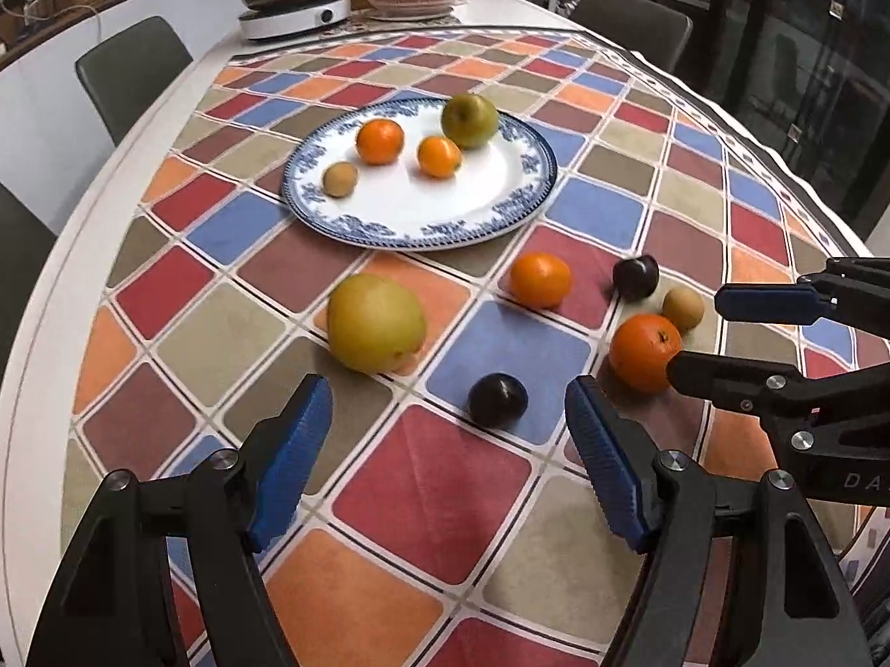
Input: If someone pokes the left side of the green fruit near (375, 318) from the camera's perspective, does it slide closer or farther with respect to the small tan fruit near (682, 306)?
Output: closer
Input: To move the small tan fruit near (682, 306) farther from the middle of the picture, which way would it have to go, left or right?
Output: right
